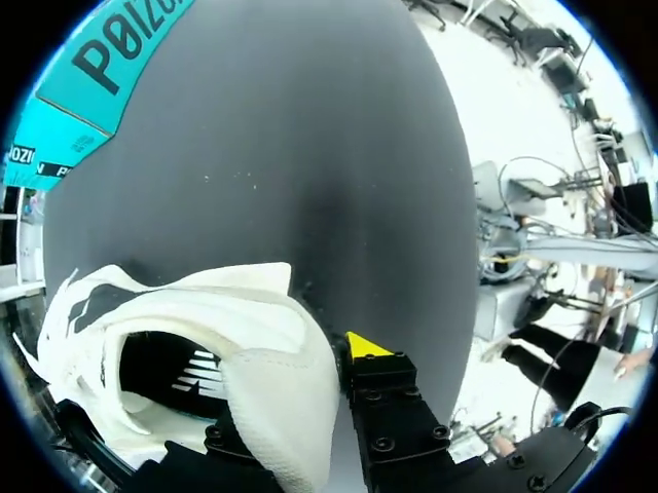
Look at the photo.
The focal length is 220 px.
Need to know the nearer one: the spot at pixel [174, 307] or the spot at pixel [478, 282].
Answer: spot at pixel [174, 307]
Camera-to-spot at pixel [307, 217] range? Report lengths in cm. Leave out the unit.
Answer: 15.4
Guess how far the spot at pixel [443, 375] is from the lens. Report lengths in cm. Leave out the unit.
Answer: 17.3
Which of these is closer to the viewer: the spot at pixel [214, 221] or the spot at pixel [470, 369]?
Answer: spot at pixel [214, 221]
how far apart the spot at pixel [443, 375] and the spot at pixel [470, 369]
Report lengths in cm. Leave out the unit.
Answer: 130.3
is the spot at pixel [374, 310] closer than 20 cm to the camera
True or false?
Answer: True.
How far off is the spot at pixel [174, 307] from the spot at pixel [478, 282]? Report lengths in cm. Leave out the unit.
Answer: 22.9
